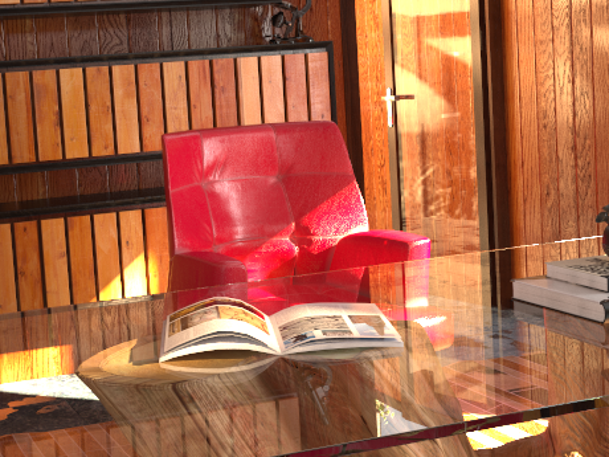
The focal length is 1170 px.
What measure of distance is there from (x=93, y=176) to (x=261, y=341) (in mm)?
2462

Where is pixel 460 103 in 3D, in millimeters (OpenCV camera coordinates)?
(681, -551, 5256)

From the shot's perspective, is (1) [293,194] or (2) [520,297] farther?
(1) [293,194]

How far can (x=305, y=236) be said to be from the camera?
3467mm

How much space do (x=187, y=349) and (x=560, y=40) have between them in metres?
3.08

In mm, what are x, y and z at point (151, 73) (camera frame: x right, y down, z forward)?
(-539, -547, 4097)

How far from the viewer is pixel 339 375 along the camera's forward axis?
189 centimetres

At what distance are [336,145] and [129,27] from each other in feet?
4.24

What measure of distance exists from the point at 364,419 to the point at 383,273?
111cm

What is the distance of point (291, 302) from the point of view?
247 cm

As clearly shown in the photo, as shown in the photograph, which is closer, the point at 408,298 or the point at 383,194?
the point at 408,298

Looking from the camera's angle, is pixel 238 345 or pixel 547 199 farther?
pixel 547 199

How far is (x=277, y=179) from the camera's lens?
3.53m

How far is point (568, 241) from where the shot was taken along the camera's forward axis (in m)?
3.07

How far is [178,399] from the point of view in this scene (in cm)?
179

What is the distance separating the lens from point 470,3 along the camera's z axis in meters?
5.10

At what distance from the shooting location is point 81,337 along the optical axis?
7.35 feet

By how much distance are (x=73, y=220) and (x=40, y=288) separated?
0.85ft

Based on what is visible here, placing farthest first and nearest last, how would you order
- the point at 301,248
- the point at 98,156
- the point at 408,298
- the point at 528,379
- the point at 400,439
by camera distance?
the point at 98,156
the point at 301,248
the point at 408,298
the point at 528,379
the point at 400,439

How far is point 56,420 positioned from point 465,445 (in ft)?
2.95

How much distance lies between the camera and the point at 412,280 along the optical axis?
2.66 meters

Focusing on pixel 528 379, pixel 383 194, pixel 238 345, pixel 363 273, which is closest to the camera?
pixel 528 379

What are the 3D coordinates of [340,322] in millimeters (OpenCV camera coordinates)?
(64, 170, 2164)
